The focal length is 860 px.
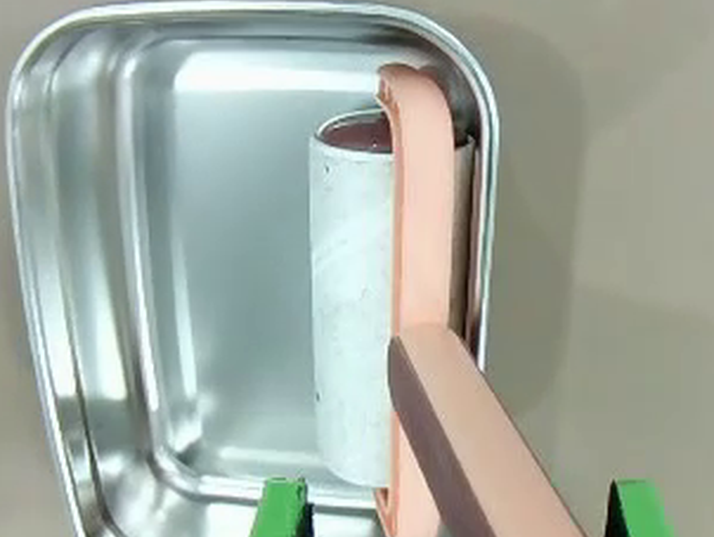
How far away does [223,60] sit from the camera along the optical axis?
25.7 cm

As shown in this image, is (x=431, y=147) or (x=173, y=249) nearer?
(x=431, y=147)

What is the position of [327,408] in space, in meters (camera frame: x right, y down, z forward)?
(-0.009, 0.040, 0.247)

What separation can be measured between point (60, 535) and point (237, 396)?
11.3 centimetres

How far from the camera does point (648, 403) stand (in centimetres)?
27.6

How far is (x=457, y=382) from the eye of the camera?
17.4 cm

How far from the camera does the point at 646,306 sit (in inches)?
10.41

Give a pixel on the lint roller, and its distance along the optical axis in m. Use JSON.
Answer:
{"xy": [431, 372], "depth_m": 0.179}

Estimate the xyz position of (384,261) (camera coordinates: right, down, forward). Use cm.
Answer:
(0.7, -0.2, 22.3)

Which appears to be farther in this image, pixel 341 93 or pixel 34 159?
pixel 341 93

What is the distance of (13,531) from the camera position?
0.340 m

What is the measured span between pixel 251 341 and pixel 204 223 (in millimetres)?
44

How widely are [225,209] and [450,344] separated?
110mm

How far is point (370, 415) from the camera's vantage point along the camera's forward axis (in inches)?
9.43

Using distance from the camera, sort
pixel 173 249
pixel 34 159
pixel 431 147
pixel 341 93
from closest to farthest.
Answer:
pixel 431 147
pixel 34 159
pixel 341 93
pixel 173 249

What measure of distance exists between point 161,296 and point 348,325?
0.277ft

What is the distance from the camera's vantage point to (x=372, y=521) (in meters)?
0.293

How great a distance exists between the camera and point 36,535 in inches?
13.34
